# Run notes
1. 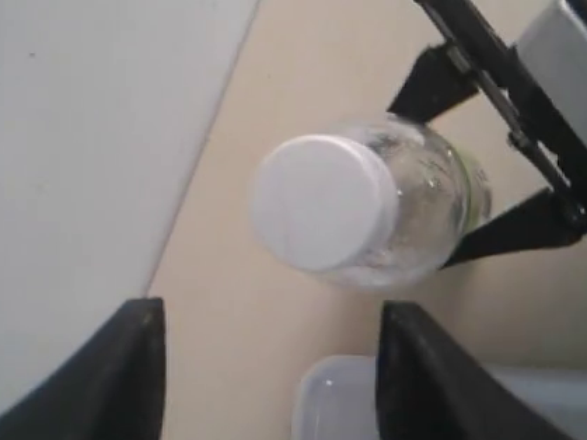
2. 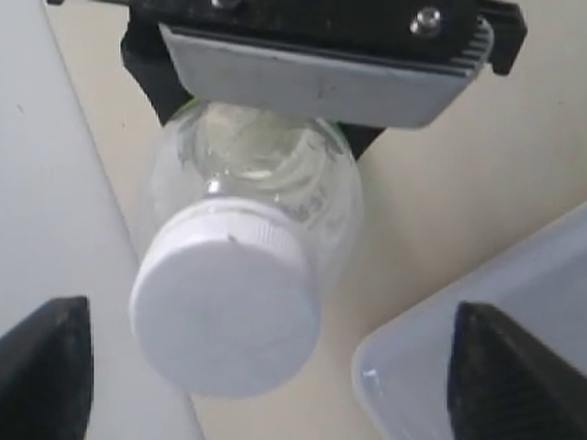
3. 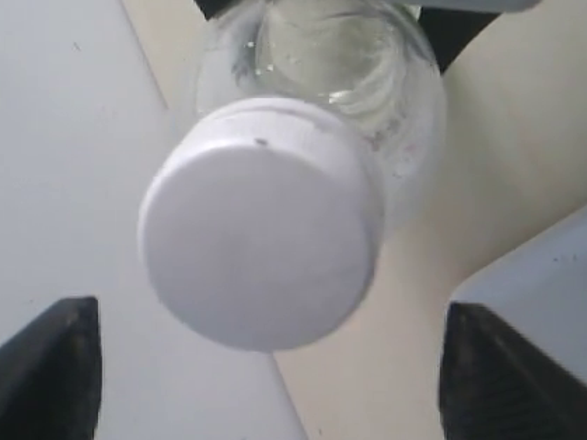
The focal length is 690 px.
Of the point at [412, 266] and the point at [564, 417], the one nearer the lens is the point at [564, 417].
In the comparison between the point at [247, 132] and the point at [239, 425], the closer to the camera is the point at [247, 132].
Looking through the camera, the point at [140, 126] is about 0.406 metres away.
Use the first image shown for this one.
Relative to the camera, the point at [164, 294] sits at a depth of 0.478 metres.
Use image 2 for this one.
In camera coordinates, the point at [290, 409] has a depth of 0.411 metres.
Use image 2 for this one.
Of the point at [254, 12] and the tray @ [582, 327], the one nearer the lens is the point at [254, 12].
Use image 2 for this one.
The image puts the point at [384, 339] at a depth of 0.359 metres.
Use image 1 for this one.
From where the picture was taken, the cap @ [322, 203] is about 0.188 metres away.
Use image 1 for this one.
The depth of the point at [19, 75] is 0.340 metres.
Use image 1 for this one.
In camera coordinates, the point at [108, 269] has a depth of 0.448 metres.
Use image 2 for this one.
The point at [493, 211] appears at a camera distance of 0.318 metres.
